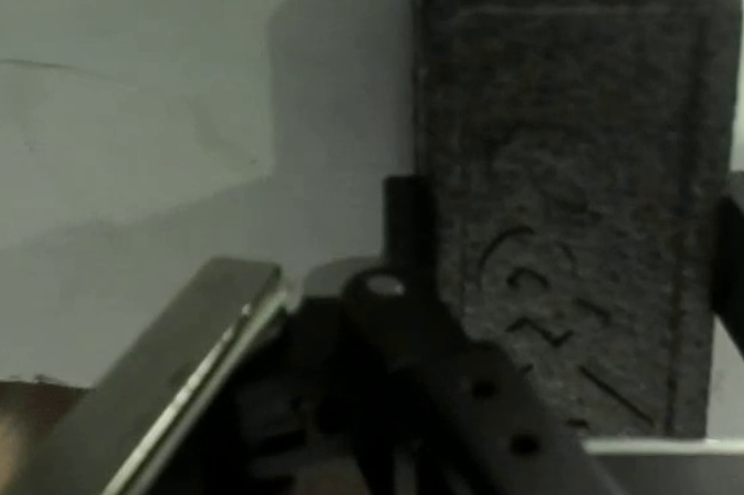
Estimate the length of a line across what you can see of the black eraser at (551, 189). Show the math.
Actual span ≈ 4.3 cm
Edge pixels: (429, 189), (722, 189)
Span in pixels = 722 − 429 = 293 px
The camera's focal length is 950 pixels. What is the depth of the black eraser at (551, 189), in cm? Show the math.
Distance from the camera = focal length × actual span / span in pixels = 950 × 4.3 / 293 = 13.9 cm
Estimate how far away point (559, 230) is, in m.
0.144
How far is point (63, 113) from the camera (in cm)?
18.2
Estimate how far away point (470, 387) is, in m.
0.095
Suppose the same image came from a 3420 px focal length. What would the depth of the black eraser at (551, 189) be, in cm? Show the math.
Distance from the camera = focal length × actual span / span in pixels = 3420 × 4.3 / 293 = 50.2 cm
